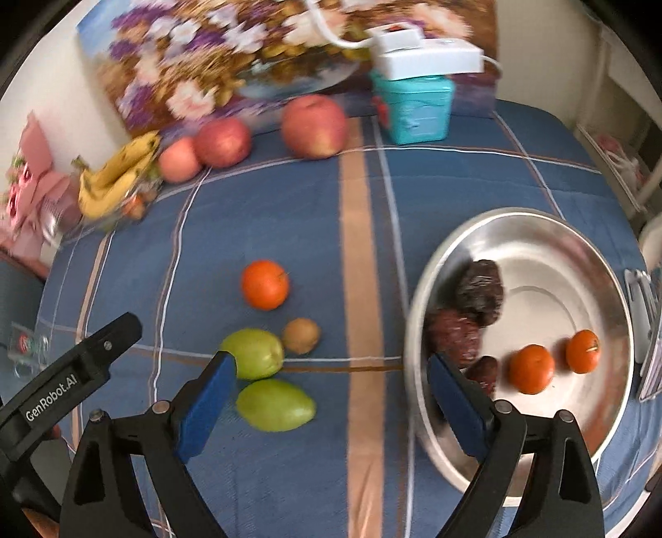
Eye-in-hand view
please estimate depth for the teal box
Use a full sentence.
The estimated depth of the teal box from the camera is 20.6 cm.

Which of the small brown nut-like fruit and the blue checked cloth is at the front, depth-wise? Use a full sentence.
Of the small brown nut-like fruit and the blue checked cloth, the one in front from the camera's view is the small brown nut-like fruit.

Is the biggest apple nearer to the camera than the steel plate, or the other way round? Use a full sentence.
Looking at the steel plate and the biggest apple, the camera sits closer to the steel plate.

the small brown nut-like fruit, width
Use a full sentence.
The width of the small brown nut-like fruit is 2.5 cm.

